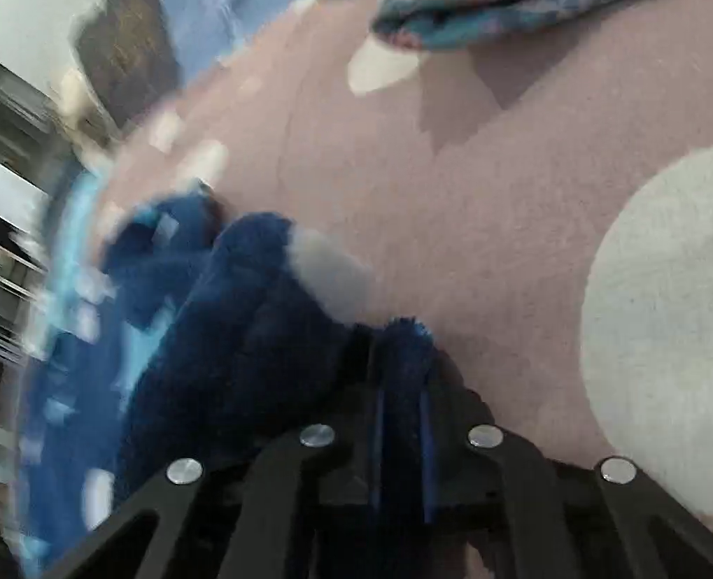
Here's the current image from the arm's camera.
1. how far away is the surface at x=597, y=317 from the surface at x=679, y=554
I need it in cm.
5 centimetres
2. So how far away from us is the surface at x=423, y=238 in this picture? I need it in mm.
112 millimetres
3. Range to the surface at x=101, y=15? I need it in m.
0.99 metres
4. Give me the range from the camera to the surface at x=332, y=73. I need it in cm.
21 centimetres
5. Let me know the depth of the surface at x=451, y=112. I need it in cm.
12 centimetres
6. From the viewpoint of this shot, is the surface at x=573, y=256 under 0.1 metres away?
yes
